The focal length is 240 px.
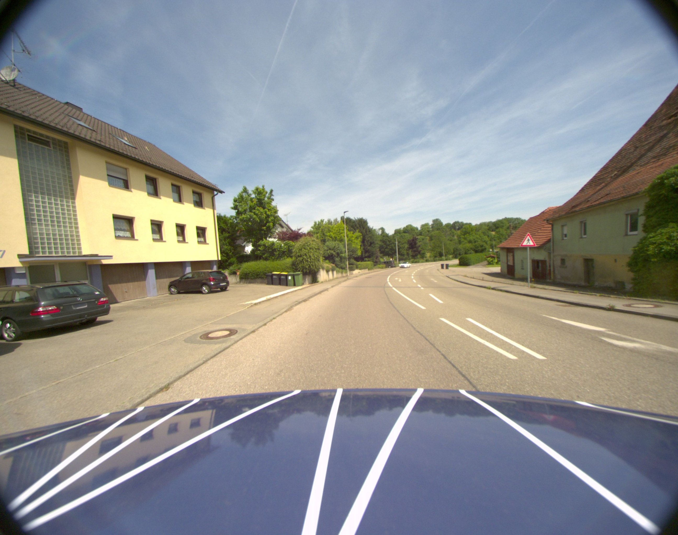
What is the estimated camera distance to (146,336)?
6277 millimetres

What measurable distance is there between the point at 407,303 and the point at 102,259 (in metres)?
14.4

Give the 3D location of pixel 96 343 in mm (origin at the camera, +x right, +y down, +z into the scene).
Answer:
(-6156, 1843, 6007)

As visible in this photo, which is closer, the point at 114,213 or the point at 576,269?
the point at 114,213

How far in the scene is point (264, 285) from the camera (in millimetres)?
19109

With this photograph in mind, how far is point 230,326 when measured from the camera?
22.1 ft

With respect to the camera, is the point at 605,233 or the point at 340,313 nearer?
the point at 340,313

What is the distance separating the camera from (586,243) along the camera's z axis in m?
15.0

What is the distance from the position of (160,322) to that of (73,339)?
1.95 metres

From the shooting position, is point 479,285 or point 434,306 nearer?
point 434,306

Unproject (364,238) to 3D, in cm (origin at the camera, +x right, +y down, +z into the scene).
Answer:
(468, -603, 4603)

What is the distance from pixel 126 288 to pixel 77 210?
4.41 m

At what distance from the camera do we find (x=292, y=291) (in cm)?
1489

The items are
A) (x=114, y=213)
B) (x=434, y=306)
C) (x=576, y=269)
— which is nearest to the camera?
(x=434, y=306)

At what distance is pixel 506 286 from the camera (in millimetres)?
15335

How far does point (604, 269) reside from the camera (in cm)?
1331

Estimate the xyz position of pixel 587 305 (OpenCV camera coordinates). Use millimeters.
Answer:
(9007, 1291, 8689)

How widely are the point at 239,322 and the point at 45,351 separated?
170 inches

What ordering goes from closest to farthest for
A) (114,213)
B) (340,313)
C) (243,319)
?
(243,319), (340,313), (114,213)

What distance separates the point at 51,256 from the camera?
34.8ft

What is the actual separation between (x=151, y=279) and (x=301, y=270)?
372 inches

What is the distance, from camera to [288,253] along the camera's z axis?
2065 centimetres

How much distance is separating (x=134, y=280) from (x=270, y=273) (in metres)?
8.37
